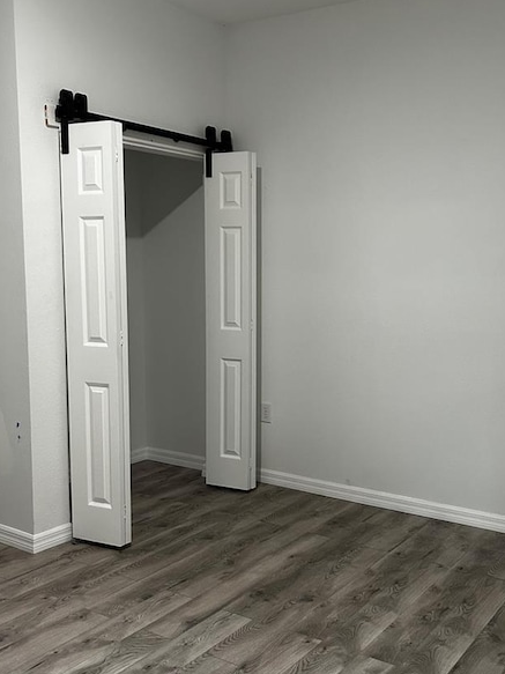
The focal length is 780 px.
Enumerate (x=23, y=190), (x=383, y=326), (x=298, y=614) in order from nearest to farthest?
(x=298, y=614) < (x=23, y=190) < (x=383, y=326)

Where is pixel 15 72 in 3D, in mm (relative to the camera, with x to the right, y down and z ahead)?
(-1074, -1202, 3665)

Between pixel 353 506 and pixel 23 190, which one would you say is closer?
pixel 23 190

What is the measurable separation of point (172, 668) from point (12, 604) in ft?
2.94

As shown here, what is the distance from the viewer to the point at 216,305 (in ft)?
15.5

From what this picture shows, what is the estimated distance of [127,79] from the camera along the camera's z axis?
13.8 ft

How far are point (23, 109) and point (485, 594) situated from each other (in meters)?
3.00

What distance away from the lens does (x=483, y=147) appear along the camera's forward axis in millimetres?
3977

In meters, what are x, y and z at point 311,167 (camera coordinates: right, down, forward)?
(0.35, -0.99, 4.59)

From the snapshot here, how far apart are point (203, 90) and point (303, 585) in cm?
293

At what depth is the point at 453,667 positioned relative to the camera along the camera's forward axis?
8.86 ft

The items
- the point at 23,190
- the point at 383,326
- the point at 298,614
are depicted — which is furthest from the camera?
the point at 383,326

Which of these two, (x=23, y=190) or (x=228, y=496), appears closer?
(x=23, y=190)

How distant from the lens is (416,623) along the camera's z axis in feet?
9.96

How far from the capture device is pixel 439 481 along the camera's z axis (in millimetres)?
4245

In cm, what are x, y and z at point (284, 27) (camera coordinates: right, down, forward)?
(19, -181, 462)

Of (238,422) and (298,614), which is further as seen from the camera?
(238,422)

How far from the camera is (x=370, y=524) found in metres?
4.18

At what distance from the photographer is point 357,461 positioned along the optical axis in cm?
455

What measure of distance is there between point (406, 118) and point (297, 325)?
1341 millimetres

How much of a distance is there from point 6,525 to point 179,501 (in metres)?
1.03

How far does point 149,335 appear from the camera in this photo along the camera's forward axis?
5.51 m

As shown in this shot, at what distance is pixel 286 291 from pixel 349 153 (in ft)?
2.95
